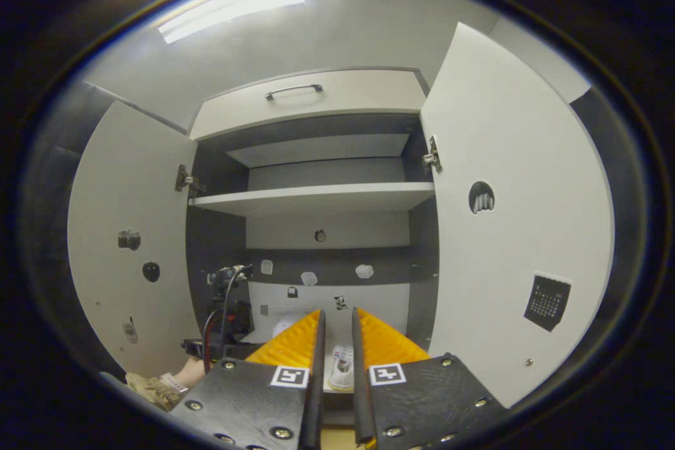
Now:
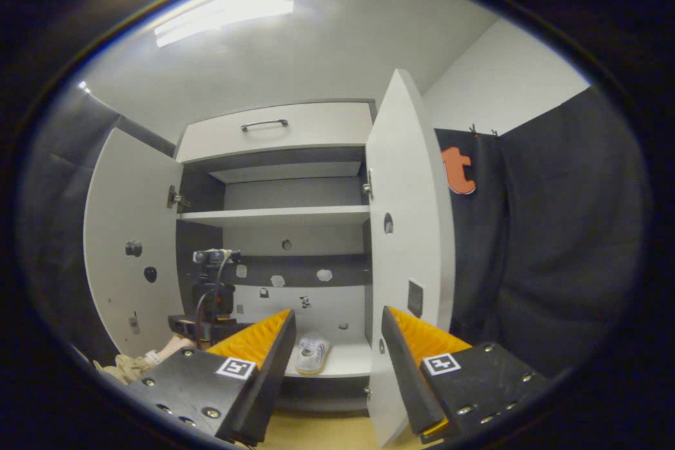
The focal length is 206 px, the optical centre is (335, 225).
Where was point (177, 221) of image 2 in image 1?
[188, 208]
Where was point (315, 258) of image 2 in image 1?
[354, 251]
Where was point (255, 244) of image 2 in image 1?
[283, 236]
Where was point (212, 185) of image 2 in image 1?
[232, 167]
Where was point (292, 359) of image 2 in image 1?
[326, 373]
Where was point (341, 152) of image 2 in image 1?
[388, 121]
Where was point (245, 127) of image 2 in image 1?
[270, 95]
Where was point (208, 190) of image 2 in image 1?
[227, 173]
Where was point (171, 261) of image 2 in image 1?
[178, 256]
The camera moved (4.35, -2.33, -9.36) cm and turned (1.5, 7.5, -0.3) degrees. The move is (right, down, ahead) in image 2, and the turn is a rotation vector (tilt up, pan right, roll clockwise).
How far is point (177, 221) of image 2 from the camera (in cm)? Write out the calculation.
In image 1: (188, 208)
Lens distortion: too large to triangulate
Estimated depth ≈ 40.0 cm
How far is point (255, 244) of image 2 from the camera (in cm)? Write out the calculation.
In image 1: (283, 236)
Lens distortion: small
With the camera's turn undone = (283, 236) rotated by (-1.5, -7.5, 0.3) degrees = (253, 242)
Parallax in x = 253 − 255 = -2 px, too small to triangulate
Estimated depth ≈ 66.5 cm
